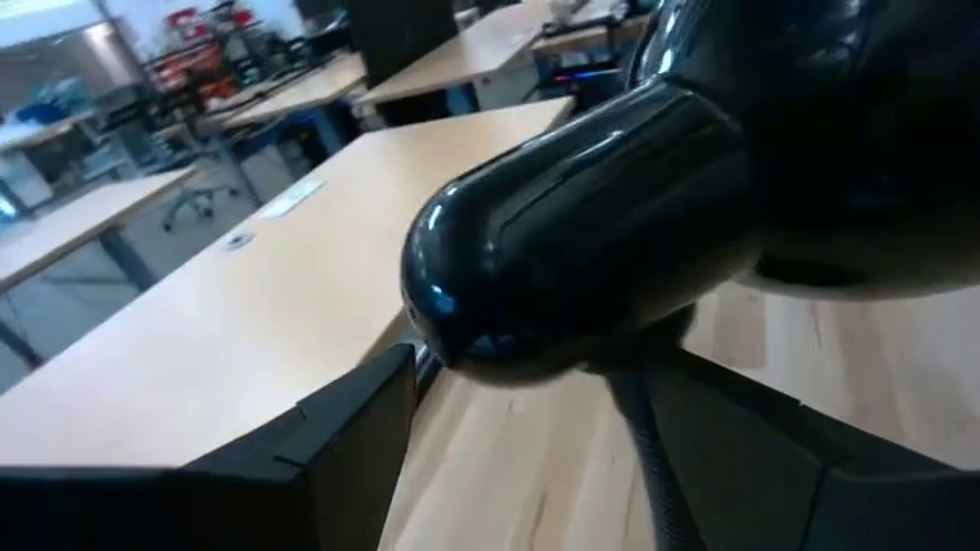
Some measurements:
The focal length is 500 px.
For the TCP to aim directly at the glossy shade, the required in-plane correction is forty-four millimetres to the right and forty-three millimetres up.
